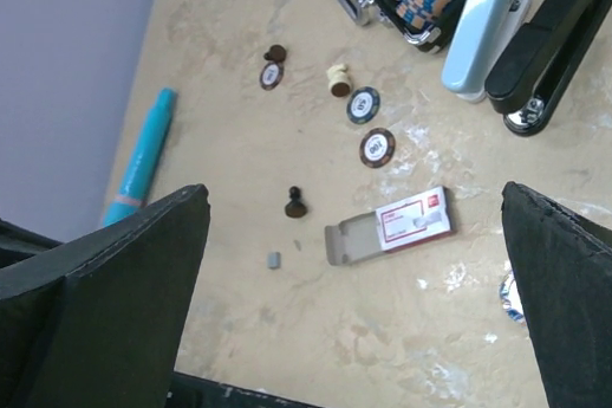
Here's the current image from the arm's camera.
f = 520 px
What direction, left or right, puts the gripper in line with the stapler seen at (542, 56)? Right.
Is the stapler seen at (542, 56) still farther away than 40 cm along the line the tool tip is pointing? No.
